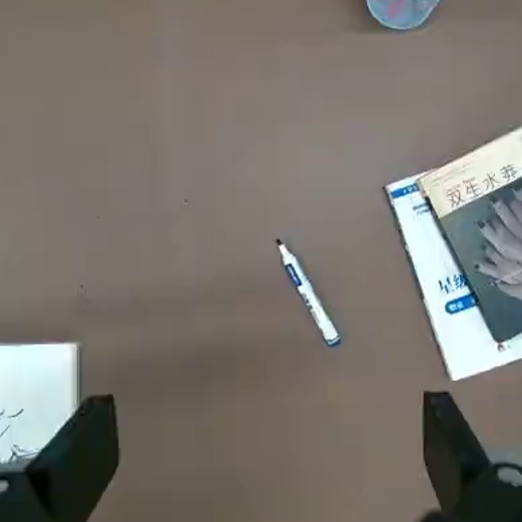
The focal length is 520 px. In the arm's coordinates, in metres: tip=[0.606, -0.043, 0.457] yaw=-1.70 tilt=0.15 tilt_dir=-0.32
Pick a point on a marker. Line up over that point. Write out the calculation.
Marker: at (299, 279)
Spot straight below the gripper: (286, 272)
Gap right in the image ≈ 0.014 m
Gap up in the image ≈ -0.007 m
Image right, in the arm's axes = (cos(yaw), sin(yaw)) = (cos(-1.70), sin(-1.70)) = (-0.129, -0.992)
Image up, in the arm's axes = (-sin(yaw), cos(yaw)) = (0.992, -0.129)
Move = gap right * image right + gap up * image up = 0.014 * (-0.129, -0.992) + (-0.007) * (0.992, -0.129) = (-0.009, -0.013) m
Goal = tip + move = (0.606, -0.043) + (-0.009, -0.013) = (0.597, -0.056) m
Length of the move = sqrt((-0.009)^2 + (-0.013)^2) = 0.016 m
Lined up before moving (within 0.02 m)? 0.016 < 0.02, so yes
